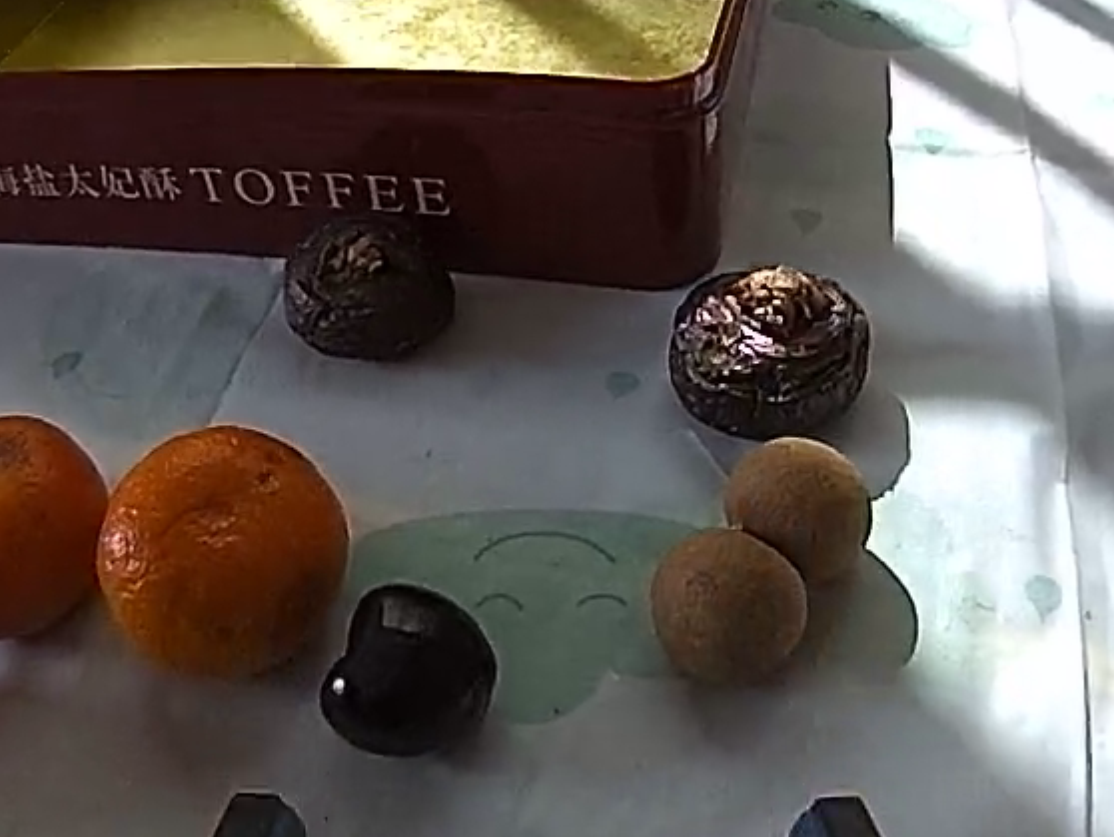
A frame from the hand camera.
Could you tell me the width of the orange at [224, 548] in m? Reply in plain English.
The width across the orange at [224, 548] works out to 0.040 m.
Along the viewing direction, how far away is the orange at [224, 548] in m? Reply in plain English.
Looking through the camera, the orange at [224, 548] is about 0.186 m away.
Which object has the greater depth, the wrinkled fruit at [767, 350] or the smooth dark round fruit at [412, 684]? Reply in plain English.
Of the wrinkled fruit at [767, 350] and the smooth dark round fruit at [412, 684], the more remote from the camera is the wrinkled fruit.
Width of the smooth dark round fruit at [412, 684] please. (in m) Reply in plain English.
The smooth dark round fruit at [412, 684] is approximately 0.023 m in width.
